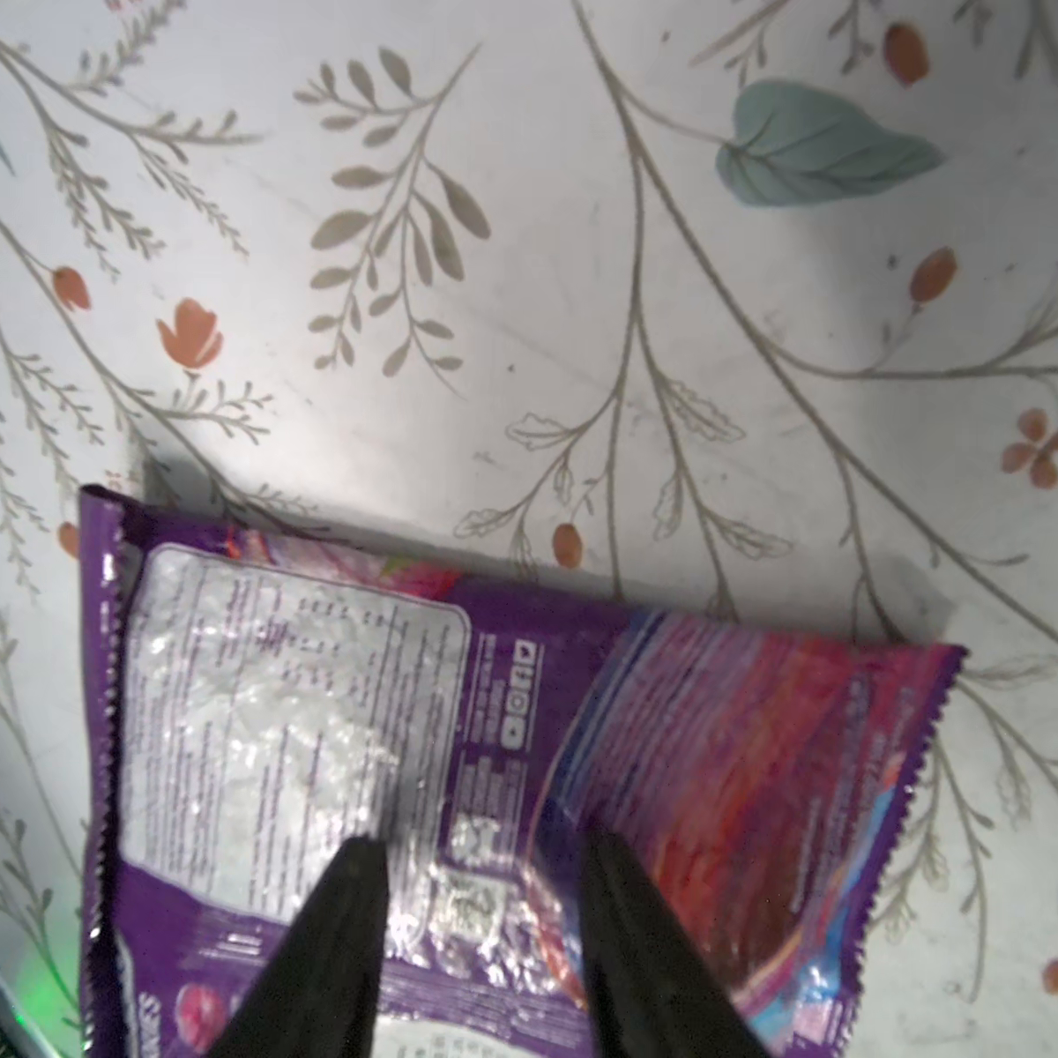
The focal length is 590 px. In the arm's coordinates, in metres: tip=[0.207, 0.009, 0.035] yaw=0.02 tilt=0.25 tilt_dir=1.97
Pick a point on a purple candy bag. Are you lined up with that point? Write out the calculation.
Purple candy bag: at (325, 692)
Spot straight below the gripper: (478, 834)
Offset right in the picture ≈ -0.028 m
Offset up in the picture ≈ 0.021 m
Picture right, in the arm's axes = (cos(yaw), sin(yaw)) = (cos(0.02), sin(0.02)) = (1.000, 0.020)
Picture up, in the arm's axes = (-sin(yaw), cos(yaw)) = (-0.020, 1.000)
Move = offset right × picture right + offset up × picture up = -0.028 × (1.000, 0.020) + 0.021 × (-0.020, 1.000) = (-0.028, 0.020) m
Goal = tip + move = (0.207, 0.009) + (-0.028, 0.020) = (0.179, 0.029) m
Length of the move = √((-0.028)² + 0.020²) = 0.034 m
Lined up (within 0.02 m)? 0.034 ≥ 0.02, so no
